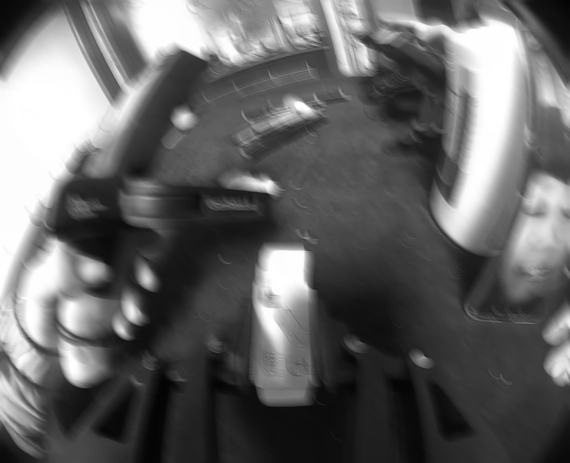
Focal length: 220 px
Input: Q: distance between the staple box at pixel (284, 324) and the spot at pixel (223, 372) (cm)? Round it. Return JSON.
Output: {"result_cm": 4}
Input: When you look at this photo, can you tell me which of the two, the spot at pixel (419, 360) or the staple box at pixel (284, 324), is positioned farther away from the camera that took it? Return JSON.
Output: {"result": "staple box at pixel (284, 324)"}
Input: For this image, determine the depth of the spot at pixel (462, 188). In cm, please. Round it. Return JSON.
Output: {"result_cm": 10}
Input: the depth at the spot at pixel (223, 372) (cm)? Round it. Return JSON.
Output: {"result_cm": 7}
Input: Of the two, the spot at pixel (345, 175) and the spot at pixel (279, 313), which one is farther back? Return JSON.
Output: {"result": "spot at pixel (345, 175)"}
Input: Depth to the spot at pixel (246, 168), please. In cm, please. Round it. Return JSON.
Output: {"result_cm": 26}
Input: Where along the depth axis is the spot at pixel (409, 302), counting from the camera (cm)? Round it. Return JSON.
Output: {"result_cm": 12}
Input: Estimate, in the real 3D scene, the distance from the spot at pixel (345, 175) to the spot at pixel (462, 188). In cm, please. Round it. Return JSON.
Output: {"result_cm": 12}
